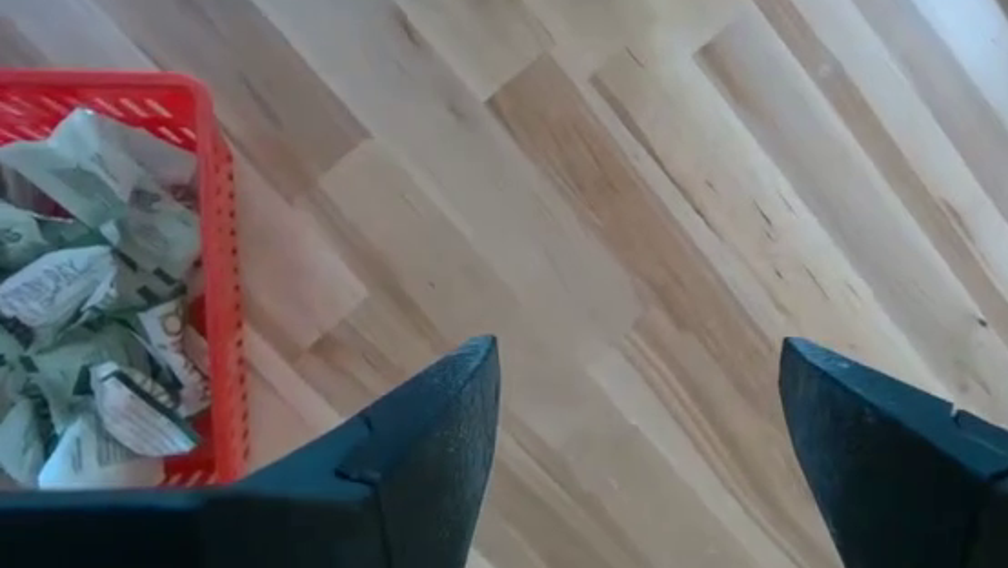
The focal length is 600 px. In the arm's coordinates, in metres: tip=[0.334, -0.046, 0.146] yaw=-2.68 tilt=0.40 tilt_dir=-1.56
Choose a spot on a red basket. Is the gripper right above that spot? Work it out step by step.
Red basket: at (155, 101)
Going straight down, the gripper lands at: (549, 302)
Gap right in the image ~ -0.133 m
Gap up in the image ~ 0.069 m
Image right, in the arm's axes = (cos(yaw), sin(yaw)) = (cos(-2.68), sin(-2.68)) = (-0.895, -0.445)
Image up, in the arm's axes = (-sin(yaw), cos(yaw)) = (0.445, -0.895)
Move = gap right * image right + gap up * image up = -0.133 * (-0.895, -0.445) + 0.069 * (0.445, -0.895) = (0.150, -0.003) m
New position = tip + move = (0.334, -0.046) + (0.150, -0.003) = (0.484, -0.049) m
Length of the move = sqrt(0.150**2 + (-0.003)**2) = 0.150 m
Lined up (within 0.02 m)? 0.150 >= 0.02, so no
